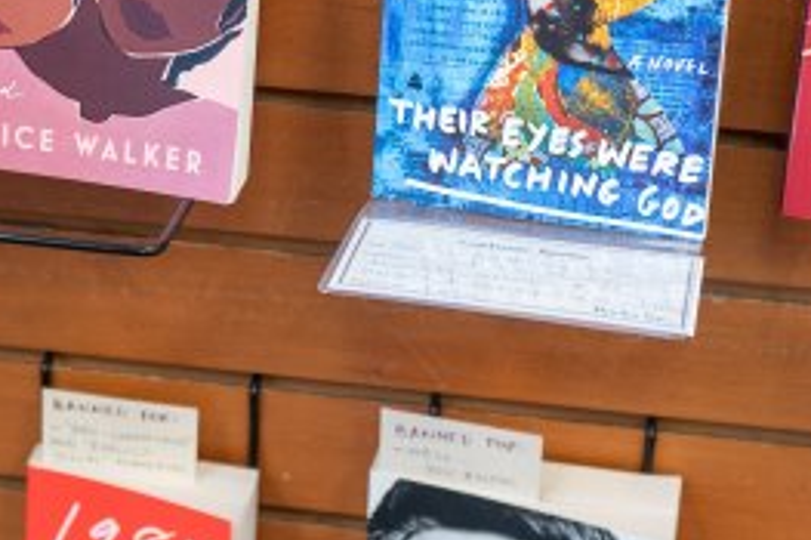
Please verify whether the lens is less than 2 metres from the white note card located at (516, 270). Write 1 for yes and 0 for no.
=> 1
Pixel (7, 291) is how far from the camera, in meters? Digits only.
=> 1.39
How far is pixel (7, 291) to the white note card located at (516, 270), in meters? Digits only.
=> 0.29
